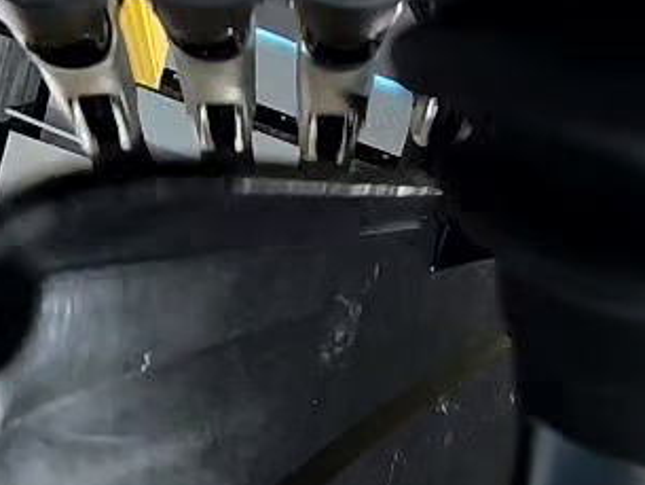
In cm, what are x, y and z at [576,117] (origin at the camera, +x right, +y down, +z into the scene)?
(2.2, -1.0, 5.8)

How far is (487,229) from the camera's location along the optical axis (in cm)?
7.1

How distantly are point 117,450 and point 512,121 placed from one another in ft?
0.389

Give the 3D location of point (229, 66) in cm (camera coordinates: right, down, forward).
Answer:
(-2.0, -3.6, 14.1)

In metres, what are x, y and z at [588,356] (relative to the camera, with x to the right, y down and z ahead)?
(0.029, 0.012, 0.069)

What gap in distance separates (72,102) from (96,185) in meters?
0.016

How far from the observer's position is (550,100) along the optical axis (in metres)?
0.058

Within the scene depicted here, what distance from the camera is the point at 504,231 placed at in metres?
0.069

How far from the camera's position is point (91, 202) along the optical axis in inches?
5.00

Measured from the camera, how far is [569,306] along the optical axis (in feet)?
0.218

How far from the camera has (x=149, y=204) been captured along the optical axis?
5.19 inches

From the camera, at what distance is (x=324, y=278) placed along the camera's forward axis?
0.566 feet

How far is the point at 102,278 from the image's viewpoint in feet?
0.445

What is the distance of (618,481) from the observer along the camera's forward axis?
0.081 metres
